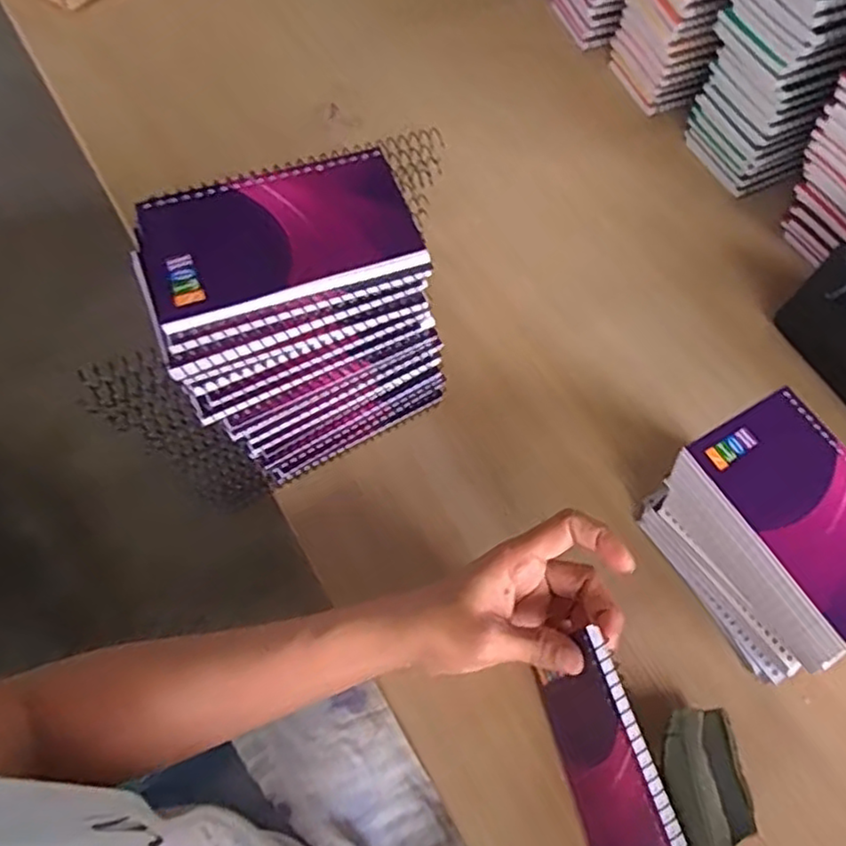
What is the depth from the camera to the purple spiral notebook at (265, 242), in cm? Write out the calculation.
Opposite edges: (142, 270), (403, 196)
Real span across the view ≈ 13.7 cm
Apparent span = √((403 - 142)² + (270 - 196)²) = 271 px
Focal length ≈ 670 px
Depth = focal length × real span / apparent span = 670 × 13.7 / 271 = 33.9 cm
